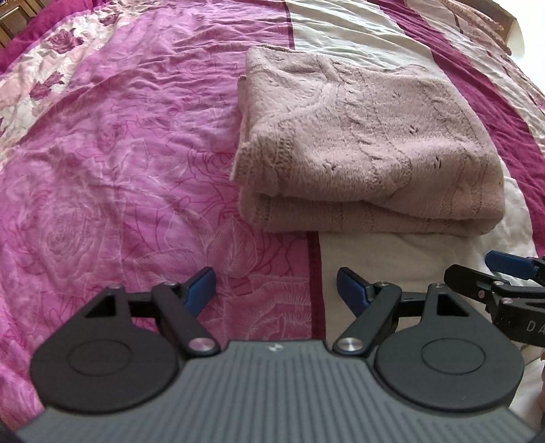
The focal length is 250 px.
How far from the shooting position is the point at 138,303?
82 millimetres

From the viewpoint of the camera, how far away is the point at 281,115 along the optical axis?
0.133m

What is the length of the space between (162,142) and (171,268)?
12.4cm

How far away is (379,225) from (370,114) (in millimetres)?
86

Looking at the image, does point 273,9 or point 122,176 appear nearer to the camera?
point 122,176

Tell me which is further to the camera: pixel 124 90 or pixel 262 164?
pixel 124 90

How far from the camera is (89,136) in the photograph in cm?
21.9

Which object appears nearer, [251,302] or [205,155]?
[251,302]

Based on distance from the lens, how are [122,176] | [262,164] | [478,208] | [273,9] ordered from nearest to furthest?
[262,164] → [478,208] → [122,176] → [273,9]

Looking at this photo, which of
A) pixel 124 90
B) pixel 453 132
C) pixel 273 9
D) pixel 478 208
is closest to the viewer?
pixel 478 208

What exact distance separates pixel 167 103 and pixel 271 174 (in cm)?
20.9

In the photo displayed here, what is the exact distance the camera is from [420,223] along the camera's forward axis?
0.166 meters

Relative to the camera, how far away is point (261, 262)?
16.5cm

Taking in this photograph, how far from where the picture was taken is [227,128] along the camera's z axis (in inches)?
9.09

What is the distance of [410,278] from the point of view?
0.522 feet

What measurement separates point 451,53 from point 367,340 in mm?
684

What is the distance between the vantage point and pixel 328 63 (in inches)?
9.07

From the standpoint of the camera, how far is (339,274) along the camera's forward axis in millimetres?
137

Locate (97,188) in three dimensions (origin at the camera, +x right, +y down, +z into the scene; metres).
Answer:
(-0.153, -0.019, 0.178)

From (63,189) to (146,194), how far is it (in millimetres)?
108

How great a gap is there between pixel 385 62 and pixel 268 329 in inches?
15.86

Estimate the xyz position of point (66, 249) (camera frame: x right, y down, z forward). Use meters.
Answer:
(-0.170, 0.032, 0.152)

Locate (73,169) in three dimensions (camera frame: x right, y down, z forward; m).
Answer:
(-0.204, -0.041, 0.192)
